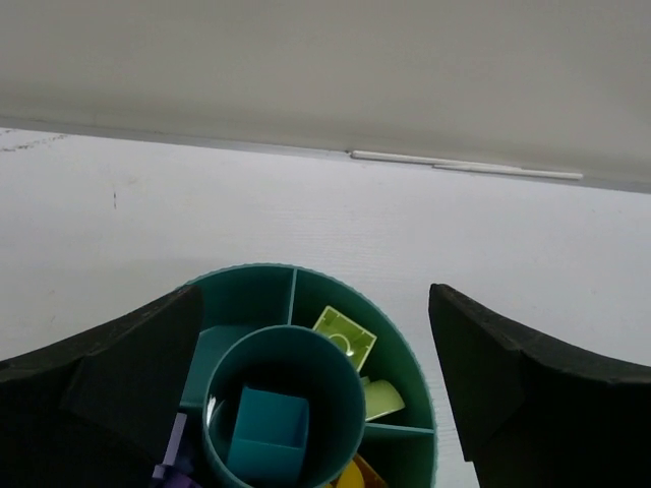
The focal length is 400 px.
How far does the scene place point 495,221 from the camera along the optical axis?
1.367 feet

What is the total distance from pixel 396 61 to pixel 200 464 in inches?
13.37

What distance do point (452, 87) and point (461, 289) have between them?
0.645 feet

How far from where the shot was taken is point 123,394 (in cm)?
9.3

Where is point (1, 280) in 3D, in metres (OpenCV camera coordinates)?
(-0.212, 0.020, 0.255)

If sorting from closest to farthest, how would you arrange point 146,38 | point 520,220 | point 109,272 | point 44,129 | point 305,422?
1. point 305,422
2. point 109,272
3. point 146,38
4. point 44,129
5. point 520,220

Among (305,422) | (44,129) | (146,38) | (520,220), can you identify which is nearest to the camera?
(305,422)

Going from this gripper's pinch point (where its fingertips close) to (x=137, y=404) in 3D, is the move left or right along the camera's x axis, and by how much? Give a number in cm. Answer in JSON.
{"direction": "left", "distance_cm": 4.2}

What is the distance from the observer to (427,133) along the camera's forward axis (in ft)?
1.441

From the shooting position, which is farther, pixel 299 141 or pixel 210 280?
pixel 299 141

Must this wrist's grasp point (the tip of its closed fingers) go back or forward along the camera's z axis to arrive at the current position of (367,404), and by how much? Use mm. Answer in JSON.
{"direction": "forward", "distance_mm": 55}

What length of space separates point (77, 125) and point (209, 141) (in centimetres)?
11.1

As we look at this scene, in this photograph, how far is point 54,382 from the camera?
0.070 meters

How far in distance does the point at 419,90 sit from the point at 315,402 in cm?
31.5

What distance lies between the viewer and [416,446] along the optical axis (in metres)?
0.186

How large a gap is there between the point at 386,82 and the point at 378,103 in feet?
0.078

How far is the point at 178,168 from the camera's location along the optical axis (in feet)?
1.121

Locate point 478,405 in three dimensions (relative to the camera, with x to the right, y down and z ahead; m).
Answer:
(0.038, 0.040, 0.101)

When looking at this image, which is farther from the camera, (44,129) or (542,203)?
(542,203)

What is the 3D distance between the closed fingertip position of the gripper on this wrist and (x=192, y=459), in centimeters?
8.6

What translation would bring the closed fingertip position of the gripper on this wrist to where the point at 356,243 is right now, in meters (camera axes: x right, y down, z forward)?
(0.030, -0.022, 0.201)

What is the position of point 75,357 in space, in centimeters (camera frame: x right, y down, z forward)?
(-5.2, 2.2, 8.1)

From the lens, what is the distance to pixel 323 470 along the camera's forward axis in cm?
15.5

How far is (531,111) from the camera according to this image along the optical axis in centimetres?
42.7

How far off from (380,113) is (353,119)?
0.094ft

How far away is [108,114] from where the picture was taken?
356mm

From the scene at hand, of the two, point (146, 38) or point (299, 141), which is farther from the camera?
point (299, 141)
